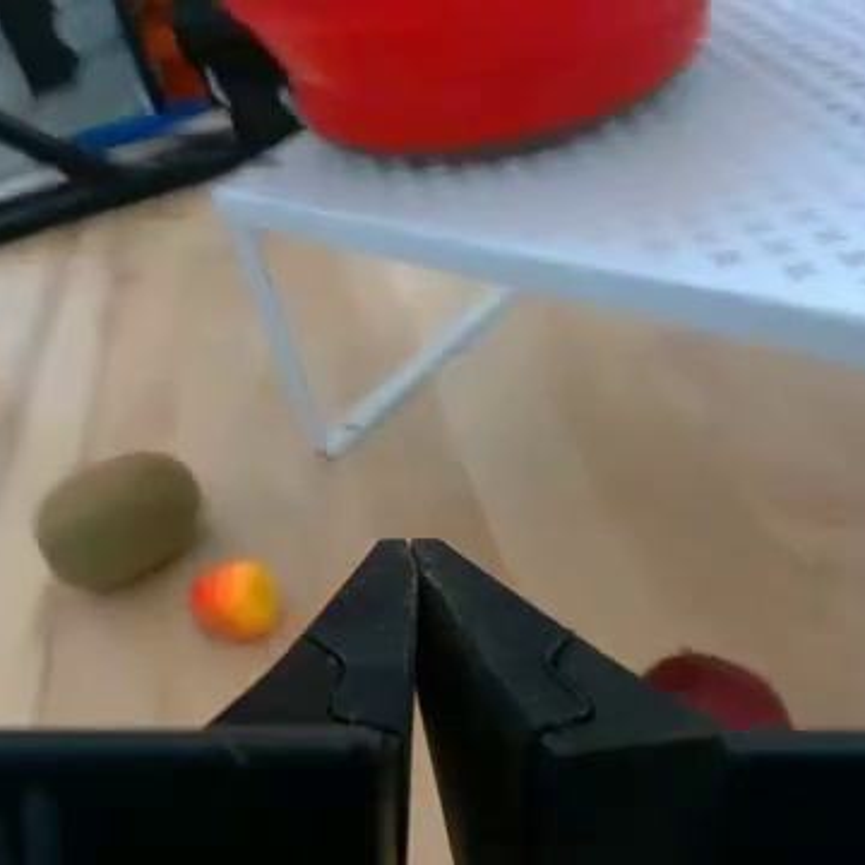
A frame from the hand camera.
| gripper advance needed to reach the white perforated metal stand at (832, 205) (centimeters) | 9.3 |
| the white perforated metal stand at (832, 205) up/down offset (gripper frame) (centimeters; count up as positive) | 4.3 |
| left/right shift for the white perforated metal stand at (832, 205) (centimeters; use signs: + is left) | -10.6 |
